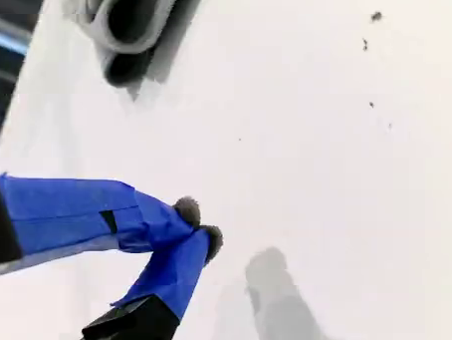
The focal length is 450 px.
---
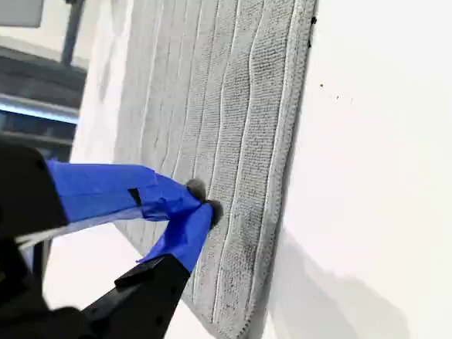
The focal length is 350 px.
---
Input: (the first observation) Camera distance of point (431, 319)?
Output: 103 mm
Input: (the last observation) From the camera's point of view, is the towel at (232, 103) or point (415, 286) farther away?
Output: The towel at (232, 103)
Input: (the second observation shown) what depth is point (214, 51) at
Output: 198 mm
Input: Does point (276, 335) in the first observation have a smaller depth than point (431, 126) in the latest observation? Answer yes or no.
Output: No
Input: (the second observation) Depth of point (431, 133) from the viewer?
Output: 93 mm
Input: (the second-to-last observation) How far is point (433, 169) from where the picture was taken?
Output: 111 mm
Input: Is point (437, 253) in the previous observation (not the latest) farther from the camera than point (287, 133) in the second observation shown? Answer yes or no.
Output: No
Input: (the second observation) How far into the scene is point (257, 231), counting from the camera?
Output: 147 mm
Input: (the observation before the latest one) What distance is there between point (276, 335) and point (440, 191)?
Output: 66 mm
